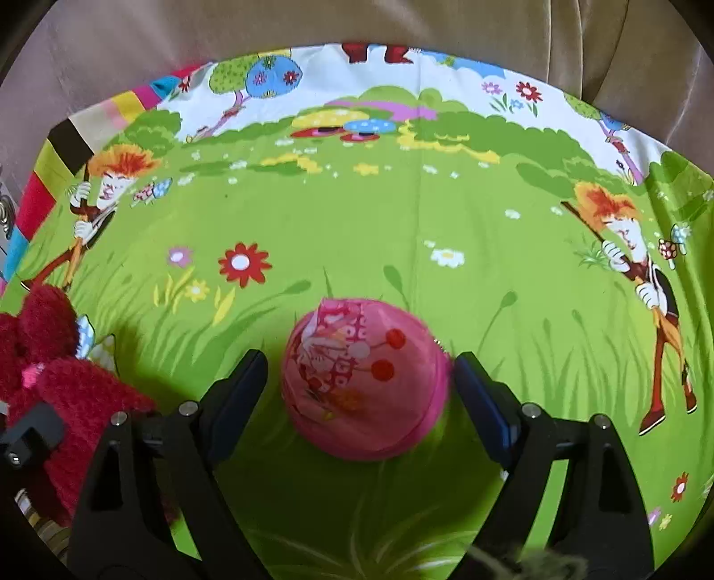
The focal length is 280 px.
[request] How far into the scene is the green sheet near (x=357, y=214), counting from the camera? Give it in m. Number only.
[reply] 0.184
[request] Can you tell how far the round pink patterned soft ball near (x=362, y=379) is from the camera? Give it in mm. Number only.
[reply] 101
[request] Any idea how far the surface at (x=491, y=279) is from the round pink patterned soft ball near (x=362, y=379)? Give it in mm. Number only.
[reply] 100
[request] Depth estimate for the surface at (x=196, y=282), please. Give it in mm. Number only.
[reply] 156
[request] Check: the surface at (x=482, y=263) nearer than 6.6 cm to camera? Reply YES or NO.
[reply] NO.
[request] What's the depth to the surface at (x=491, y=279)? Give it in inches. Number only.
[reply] 6.0
